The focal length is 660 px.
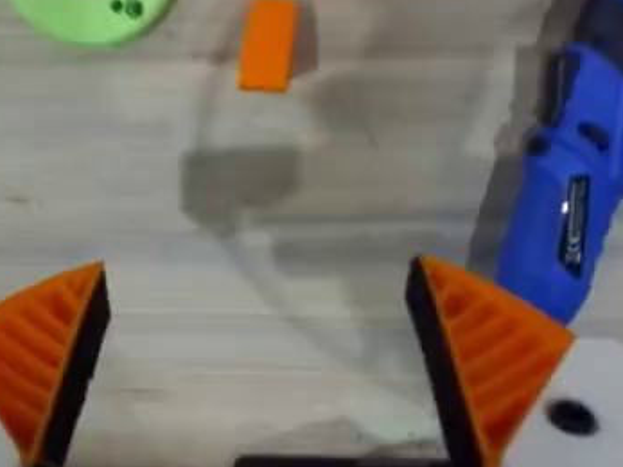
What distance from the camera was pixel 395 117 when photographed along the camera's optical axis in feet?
1.16

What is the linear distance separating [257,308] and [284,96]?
0.404 feet

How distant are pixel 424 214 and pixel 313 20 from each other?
0.12 m

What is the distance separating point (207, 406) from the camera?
404 mm

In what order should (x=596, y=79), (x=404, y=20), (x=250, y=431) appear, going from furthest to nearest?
1. (x=250, y=431)
2. (x=404, y=20)
3. (x=596, y=79)

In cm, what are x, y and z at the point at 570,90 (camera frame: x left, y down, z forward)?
(-12.0, -6.7, 32.2)

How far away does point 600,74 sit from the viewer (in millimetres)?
315

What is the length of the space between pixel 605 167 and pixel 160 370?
26.6cm

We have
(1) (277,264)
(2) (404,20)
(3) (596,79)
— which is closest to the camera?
(3) (596,79)

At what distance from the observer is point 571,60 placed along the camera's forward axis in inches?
12.63

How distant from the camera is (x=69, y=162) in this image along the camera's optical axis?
35.8 cm

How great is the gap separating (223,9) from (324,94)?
2.68 inches

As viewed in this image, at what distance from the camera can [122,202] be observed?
36.5 centimetres

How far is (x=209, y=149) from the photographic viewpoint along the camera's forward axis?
35.8 cm

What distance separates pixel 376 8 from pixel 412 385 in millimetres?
216

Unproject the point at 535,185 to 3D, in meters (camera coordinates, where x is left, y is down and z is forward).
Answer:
(-0.108, -0.023, 0.332)

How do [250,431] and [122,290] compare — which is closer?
[122,290]

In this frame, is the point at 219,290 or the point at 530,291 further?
the point at 219,290

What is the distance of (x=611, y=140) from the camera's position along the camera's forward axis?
0.32 m

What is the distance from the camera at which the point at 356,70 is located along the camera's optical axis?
0.35m

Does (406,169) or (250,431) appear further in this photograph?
(250,431)

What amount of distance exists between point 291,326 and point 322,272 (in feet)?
0.12

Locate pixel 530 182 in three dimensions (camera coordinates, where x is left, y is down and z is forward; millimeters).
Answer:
(-106, -25, 334)
